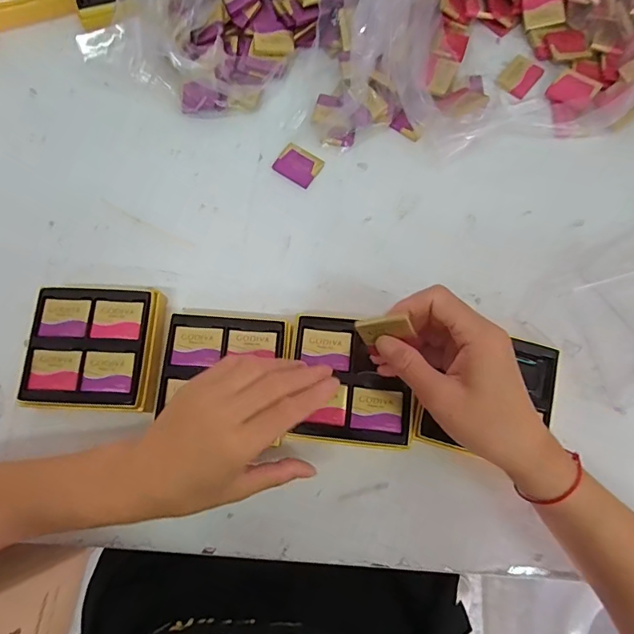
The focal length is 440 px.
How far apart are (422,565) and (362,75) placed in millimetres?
396

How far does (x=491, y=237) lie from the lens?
1.309 ft

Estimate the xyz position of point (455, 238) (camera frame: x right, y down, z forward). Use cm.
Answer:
(12.5, -7.1, 39.9)

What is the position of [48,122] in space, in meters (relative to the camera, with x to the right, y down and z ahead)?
(-0.264, -0.192, 0.437)

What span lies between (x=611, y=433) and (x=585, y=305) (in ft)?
0.34

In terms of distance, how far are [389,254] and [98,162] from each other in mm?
289

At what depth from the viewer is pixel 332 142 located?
16.69 inches

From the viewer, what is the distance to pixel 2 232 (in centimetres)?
40.2

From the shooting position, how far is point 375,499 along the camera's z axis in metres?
0.35

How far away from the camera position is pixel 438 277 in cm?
39.1

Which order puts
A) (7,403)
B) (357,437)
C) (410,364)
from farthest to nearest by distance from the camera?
1. (7,403)
2. (357,437)
3. (410,364)

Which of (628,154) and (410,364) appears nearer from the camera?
(410,364)

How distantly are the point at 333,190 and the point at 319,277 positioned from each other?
0.09 meters

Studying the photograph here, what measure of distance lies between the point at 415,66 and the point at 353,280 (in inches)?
8.36

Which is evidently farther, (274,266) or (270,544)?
(274,266)

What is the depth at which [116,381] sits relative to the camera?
1.129 ft

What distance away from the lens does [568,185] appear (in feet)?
1.36

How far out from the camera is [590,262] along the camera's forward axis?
38.8 cm

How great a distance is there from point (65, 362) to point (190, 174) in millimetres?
202

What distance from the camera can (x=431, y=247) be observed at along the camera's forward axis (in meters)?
0.40

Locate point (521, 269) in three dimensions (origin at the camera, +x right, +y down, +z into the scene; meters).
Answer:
(0.180, -0.042, 0.390)

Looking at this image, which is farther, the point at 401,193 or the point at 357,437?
the point at 401,193

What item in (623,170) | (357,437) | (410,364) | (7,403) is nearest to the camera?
(410,364)
